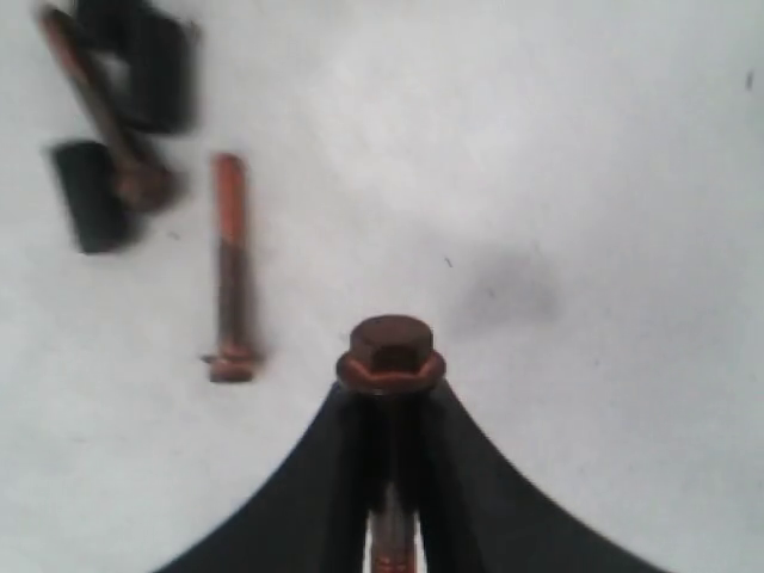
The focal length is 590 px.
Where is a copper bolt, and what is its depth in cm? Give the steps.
Pixel: (232, 364)
Opposite edges: (230, 155), (230, 381)
Apparent span = 381 − 155 = 226 px
True span ≈ 9.6 cm
Distance = focal length × true span / apparent span = 590 × 9.6 / 226 = 25.1 cm
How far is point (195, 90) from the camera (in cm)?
26.7
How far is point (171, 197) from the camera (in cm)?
26.2
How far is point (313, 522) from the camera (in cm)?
6.9
